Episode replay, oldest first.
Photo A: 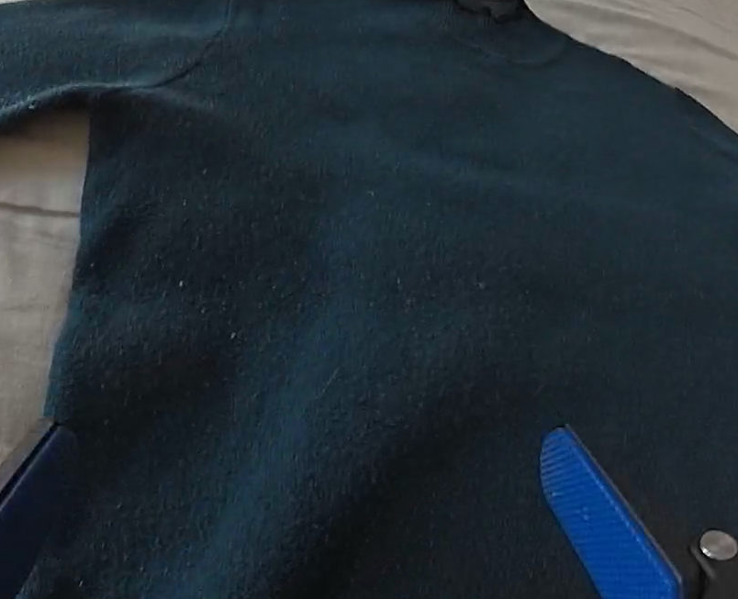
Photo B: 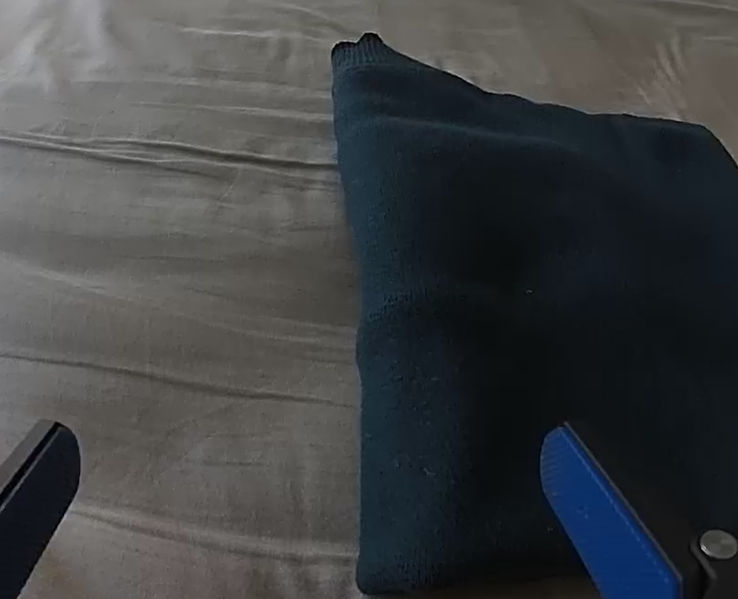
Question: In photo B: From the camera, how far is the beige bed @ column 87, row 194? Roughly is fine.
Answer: Approximately 278 millimeters.

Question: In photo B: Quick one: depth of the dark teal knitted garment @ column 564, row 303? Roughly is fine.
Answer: Approximately 225 millimeters.

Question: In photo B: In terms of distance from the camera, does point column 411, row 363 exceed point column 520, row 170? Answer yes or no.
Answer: No.

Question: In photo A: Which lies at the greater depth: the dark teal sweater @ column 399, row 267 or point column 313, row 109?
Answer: Point column 313, row 109.

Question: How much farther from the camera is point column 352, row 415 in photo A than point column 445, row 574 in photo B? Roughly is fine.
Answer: 28 millimeters.

